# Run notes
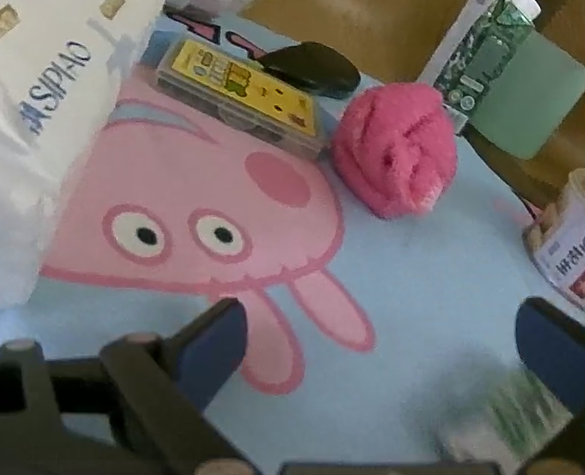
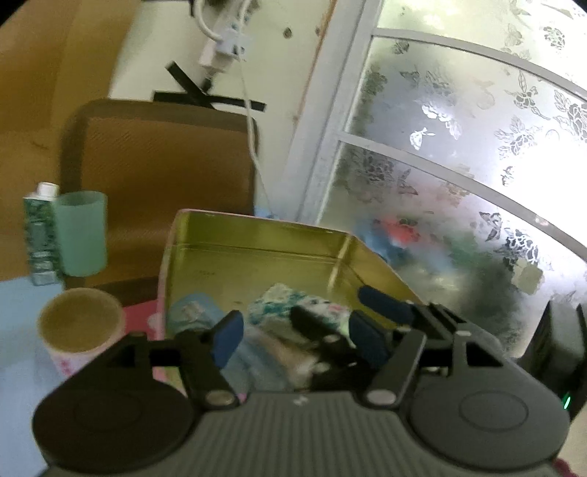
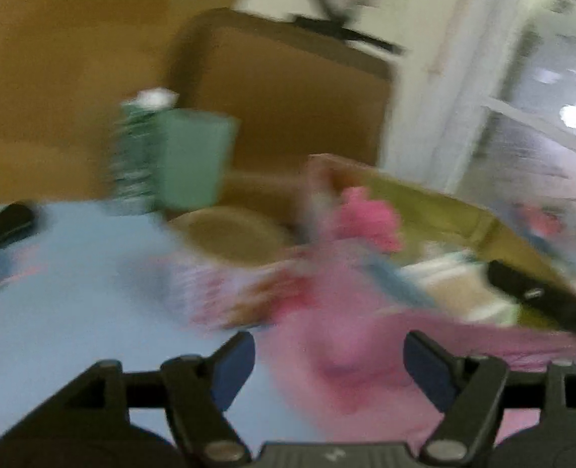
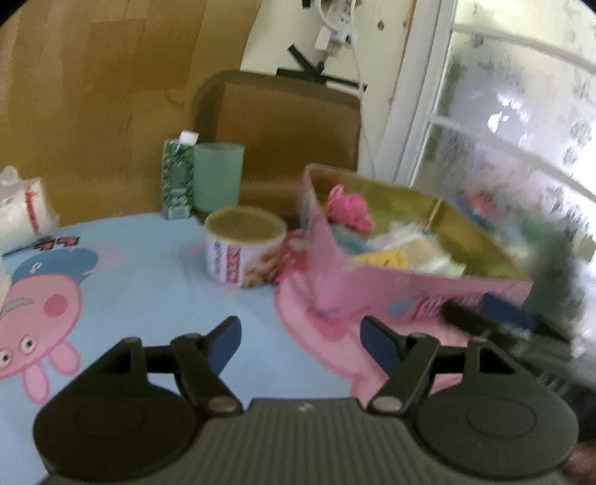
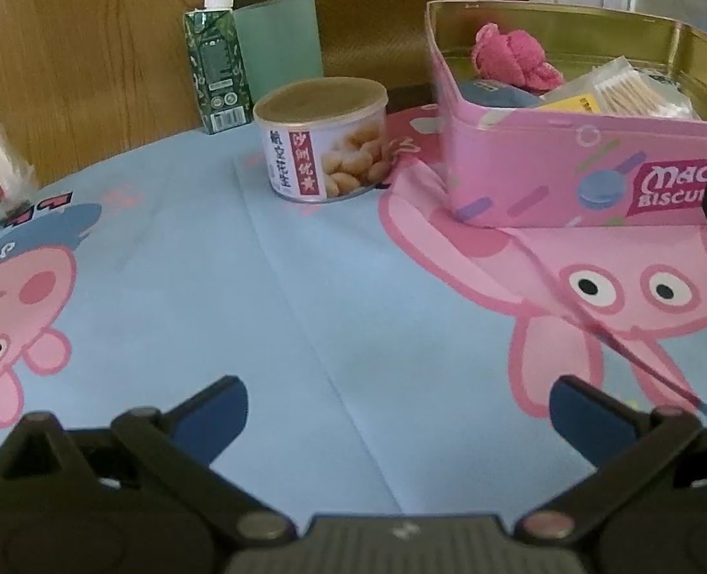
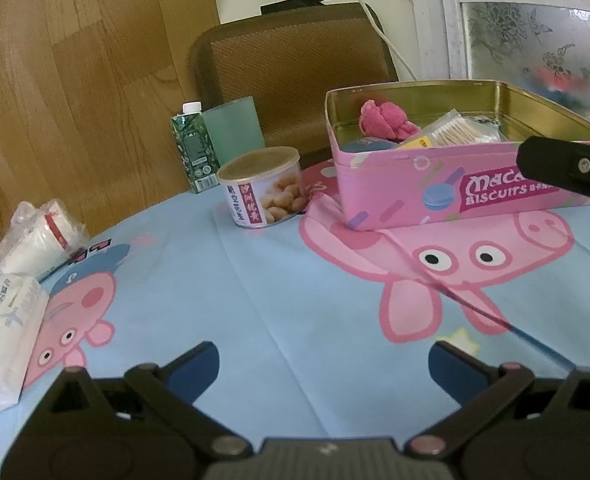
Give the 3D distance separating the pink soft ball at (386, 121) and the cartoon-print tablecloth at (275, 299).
12 inches

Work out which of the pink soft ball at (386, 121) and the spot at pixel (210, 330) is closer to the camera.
The spot at pixel (210, 330)

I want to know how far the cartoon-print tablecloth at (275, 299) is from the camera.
9 inches

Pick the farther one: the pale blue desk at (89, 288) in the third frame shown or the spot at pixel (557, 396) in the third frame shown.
The pale blue desk at (89, 288) in the third frame shown

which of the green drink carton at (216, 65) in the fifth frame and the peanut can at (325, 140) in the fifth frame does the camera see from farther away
The green drink carton

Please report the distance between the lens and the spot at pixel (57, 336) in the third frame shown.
8 inches

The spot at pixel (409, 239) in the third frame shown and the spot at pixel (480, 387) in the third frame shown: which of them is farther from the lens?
The spot at pixel (409, 239) in the third frame shown

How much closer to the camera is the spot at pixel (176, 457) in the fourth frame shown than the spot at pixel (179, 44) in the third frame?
14 inches

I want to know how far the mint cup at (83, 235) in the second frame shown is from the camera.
11 inches

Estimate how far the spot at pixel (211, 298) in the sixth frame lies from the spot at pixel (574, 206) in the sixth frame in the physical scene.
14 inches

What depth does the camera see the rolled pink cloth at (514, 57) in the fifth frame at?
14 inches

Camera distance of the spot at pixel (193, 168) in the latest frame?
18 inches

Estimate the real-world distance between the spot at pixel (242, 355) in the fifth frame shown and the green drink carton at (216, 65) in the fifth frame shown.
12 inches

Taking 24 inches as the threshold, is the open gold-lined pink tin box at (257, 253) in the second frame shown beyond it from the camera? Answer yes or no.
No

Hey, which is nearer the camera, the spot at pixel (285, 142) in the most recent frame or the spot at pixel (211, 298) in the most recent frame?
The spot at pixel (211, 298) in the most recent frame

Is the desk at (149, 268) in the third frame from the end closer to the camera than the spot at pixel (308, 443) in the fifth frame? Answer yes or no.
No

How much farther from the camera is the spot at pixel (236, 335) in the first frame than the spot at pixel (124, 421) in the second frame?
4 inches

